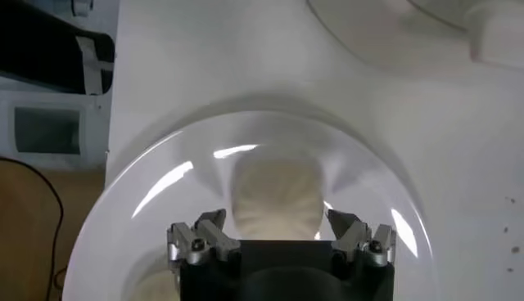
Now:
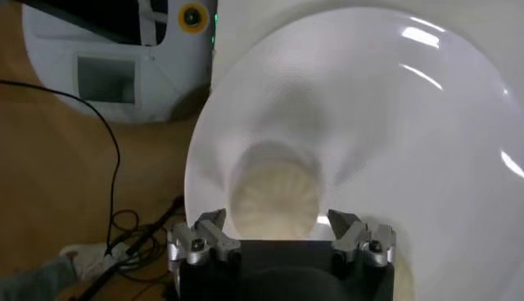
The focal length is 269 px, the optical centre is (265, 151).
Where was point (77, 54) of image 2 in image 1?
[14, 105]
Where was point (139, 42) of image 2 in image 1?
[83, 91]
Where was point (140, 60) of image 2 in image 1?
[85, 110]
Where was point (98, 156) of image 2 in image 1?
[44, 205]
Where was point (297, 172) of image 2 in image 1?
hidden
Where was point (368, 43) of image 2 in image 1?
[261, 145]
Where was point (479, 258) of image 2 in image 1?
out of view
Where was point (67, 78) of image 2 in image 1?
[3, 131]
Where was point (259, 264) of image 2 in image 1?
on the gripper
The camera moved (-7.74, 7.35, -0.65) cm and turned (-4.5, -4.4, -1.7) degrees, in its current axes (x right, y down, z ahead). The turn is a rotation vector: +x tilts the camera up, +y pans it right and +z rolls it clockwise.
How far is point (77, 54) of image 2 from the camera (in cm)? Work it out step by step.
Match in image 1: (14, 105)
Lens distortion: small
Without the rotation = (14, 105) rotated by (4.5, 4.4, 1.7) degrees = (48, 80)
Parallax in x = 48 - 77 = -29 px
Pixels from centre = 48 - 265 = -217 px
Depth = (focal length × move right - pixels from centre × move ahead) / parallax = (269 × (-7.74) - (-217) × (-0.65)) / (-29) = (-2082.06 - 141.05) / (-29) = -2223.11 / (-29) = 76.7 cm
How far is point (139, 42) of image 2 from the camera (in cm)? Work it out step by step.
Match in image 1: (83, 91)
Lens distortion: small
Without the rotation = (83, 91) rotated by (4.5, 4.4, 1.7) degrees = (110, 67)
Parallax in x = 110 - 139 = -29 px
Pixels from centre = 110 - 265 = -155 px
Depth = (focal length × move right - pixels from centre × move ahead) / parallax = (269 × (-7.74) - (-155) × (-0.65)) / (-29) = (-2082.06 - 100.75) / (-29) = -2182.81 / (-29) = 75.3 cm
